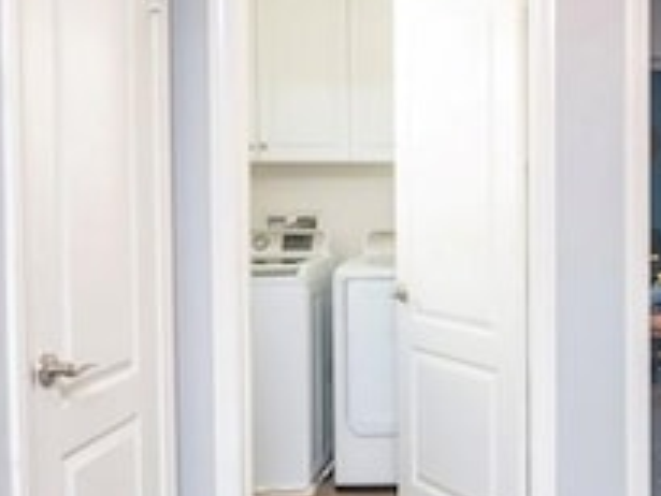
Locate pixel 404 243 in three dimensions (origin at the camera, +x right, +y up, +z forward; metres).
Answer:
(0.28, 0.02, 3.24)

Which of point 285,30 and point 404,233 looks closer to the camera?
point 404,233

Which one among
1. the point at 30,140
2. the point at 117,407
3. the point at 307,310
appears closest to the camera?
the point at 30,140

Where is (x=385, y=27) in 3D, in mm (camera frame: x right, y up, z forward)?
(270, 998, 4166)

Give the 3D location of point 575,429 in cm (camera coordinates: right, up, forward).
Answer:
(70, -53, 252)

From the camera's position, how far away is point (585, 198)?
249 centimetres

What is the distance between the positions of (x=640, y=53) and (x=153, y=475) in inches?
67.7

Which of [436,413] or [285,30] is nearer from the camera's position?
[436,413]

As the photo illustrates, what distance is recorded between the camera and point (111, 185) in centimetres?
230

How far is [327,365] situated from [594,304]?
1900 millimetres

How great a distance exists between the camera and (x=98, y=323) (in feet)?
7.34

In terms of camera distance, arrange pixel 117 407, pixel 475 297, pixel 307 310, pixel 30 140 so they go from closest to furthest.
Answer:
1. pixel 30 140
2. pixel 117 407
3. pixel 475 297
4. pixel 307 310

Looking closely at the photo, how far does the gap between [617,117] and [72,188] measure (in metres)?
1.37

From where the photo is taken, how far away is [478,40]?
2.80 m

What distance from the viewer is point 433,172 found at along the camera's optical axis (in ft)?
10.0

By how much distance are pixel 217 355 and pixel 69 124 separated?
82 cm

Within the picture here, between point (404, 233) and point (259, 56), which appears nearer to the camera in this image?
point (404, 233)

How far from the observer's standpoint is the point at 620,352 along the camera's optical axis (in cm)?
248

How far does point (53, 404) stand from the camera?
6.77ft

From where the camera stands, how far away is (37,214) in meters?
2.00

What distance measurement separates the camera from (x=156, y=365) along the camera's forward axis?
8.29ft

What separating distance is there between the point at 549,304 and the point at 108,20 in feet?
4.27

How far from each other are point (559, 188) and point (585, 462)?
800mm
